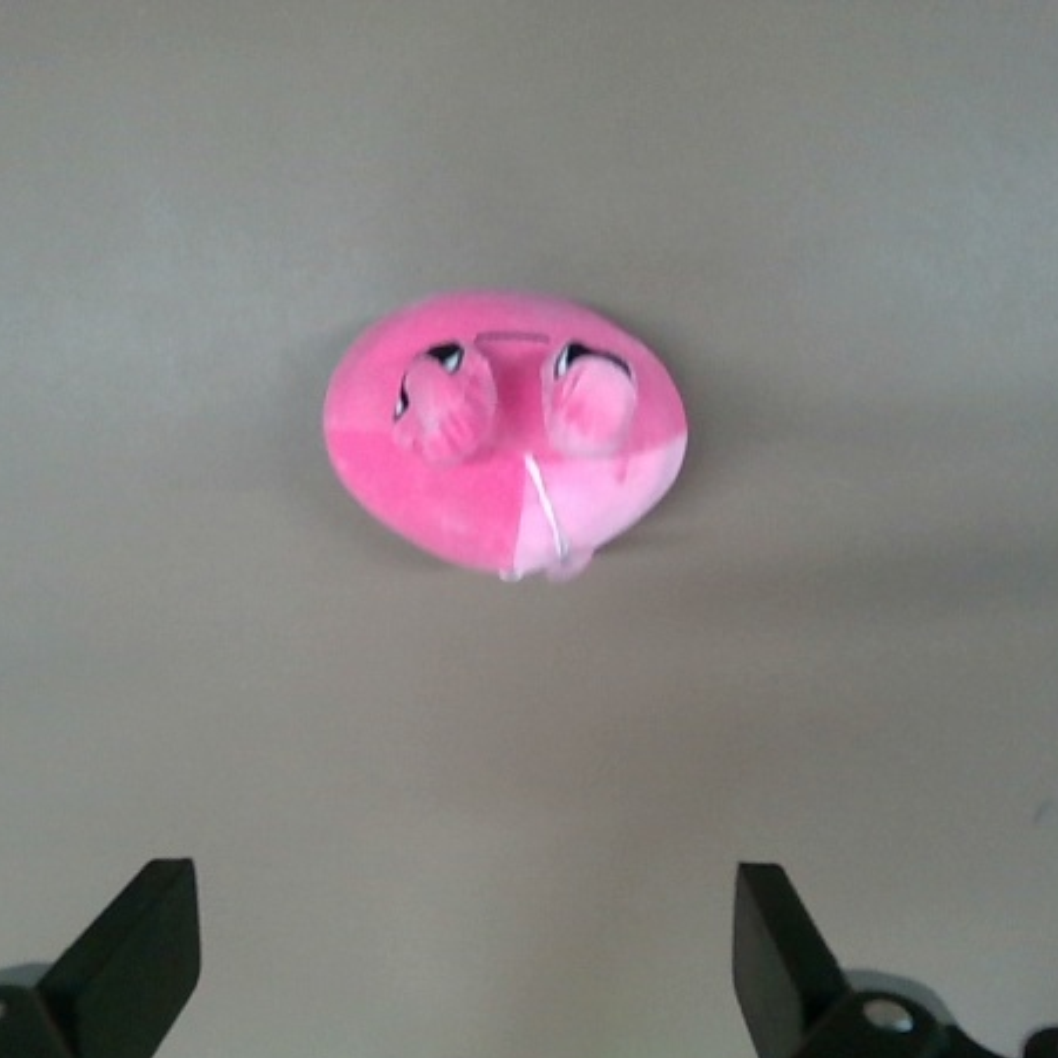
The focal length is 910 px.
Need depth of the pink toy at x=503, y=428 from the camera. around 0.411 meters
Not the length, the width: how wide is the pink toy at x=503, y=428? around 0.166 meters
